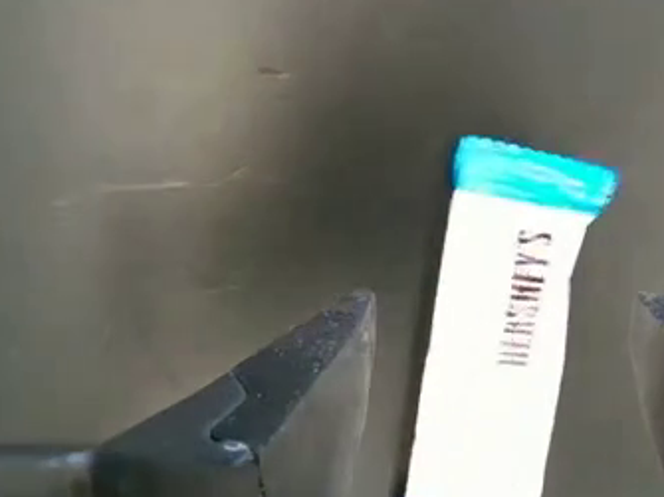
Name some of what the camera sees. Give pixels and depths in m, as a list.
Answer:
- dark table (42,86): 0.136 m
- blue-and-white mini bar (506,335): 0.142 m

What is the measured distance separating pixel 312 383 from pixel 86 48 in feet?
0.307

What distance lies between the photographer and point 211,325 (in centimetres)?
14.8

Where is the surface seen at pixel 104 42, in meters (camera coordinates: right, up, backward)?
(-0.045, 0.042, -0.135)

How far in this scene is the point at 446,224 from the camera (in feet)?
0.476

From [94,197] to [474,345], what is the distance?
3.44 inches

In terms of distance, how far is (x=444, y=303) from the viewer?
0.462 ft

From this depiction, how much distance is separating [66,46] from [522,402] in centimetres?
12.4

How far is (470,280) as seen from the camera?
139mm

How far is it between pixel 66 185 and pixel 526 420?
113 mm

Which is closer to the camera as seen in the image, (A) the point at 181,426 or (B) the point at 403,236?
(A) the point at 181,426

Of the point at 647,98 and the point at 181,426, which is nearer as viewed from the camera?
the point at 181,426

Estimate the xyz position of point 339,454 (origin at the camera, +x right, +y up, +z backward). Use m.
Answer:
(0.001, -0.028, -0.091)

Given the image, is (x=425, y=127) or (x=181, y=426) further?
(x=425, y=127)

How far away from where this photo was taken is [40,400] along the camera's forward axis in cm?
15.1

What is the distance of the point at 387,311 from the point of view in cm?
14.9

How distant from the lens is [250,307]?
0.484 ft

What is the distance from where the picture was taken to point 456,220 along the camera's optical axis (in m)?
0.137
